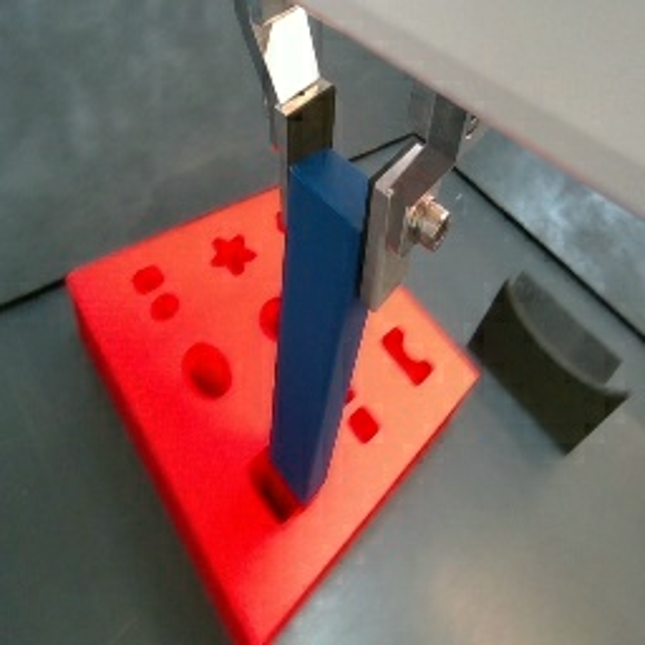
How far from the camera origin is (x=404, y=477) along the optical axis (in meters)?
0.302

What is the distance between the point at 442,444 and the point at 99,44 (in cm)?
39.3

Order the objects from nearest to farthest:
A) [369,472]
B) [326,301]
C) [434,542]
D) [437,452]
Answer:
[326,301], [369,472], [434,542], [437,452]

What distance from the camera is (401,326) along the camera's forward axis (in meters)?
0.335

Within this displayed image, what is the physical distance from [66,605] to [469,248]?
489mm

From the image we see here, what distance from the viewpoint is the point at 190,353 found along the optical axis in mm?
277

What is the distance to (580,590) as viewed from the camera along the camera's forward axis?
300 millimetres

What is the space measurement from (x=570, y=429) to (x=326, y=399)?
30.1 cm

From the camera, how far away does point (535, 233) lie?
0.555m

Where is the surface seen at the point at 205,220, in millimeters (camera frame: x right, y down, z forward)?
(-95, -68, 343)

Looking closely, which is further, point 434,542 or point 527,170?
point 527,170

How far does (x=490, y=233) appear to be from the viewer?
543mm

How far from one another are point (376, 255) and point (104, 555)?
227 millimetres

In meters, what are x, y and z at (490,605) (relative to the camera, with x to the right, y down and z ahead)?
(0.125, 0.150, 0.278)

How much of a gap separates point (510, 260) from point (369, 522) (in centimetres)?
36.6

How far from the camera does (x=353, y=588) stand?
264mm

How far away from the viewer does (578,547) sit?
319 millimetres

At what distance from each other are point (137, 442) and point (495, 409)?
31.4cm

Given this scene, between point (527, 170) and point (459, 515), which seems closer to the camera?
point (459, 515)

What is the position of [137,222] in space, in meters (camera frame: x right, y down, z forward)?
(-0.165, -0.071, 0.365)

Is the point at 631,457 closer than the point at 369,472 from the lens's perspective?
No

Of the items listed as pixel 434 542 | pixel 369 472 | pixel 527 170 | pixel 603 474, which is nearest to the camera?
pixel 369 472

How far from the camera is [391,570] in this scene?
0.904ft
